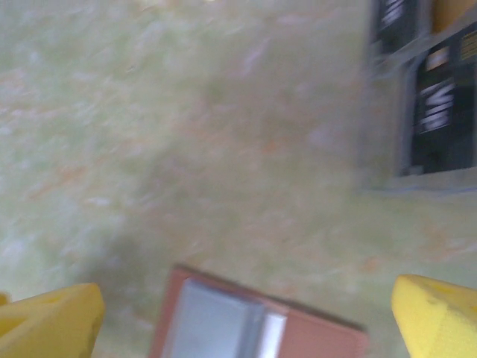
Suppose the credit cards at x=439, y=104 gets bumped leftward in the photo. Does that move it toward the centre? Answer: yes
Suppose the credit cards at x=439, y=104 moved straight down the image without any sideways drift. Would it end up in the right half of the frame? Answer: yes
